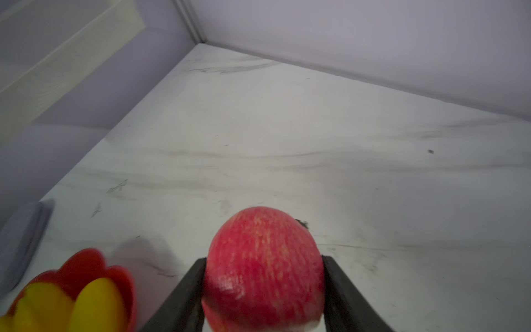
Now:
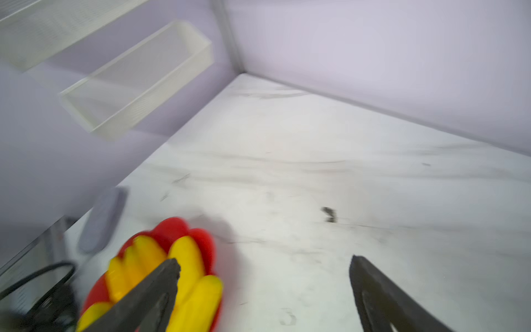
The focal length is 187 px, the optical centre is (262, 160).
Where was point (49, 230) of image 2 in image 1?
out of view
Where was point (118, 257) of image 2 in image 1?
[8, 315]
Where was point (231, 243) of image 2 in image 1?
[172, 276]
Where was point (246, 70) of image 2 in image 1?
[204, 40]
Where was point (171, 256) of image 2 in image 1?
[74, 311]
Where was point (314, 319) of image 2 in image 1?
out of view
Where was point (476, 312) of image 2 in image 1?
out of view
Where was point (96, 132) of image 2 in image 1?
out of view
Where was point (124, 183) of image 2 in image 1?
[49, 195]
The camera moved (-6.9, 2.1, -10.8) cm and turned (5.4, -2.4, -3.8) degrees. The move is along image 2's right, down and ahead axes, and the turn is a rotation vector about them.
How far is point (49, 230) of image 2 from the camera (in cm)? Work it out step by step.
In image 1: out of view, so can't triangulate
Depth by eye ≈ 52.5 cm
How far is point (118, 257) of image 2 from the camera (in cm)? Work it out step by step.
In image 1: (8, 315)
Lens distortion: small, but non-square pixels can throw off triangulation
Depth by eye ≈ 35.4 cm
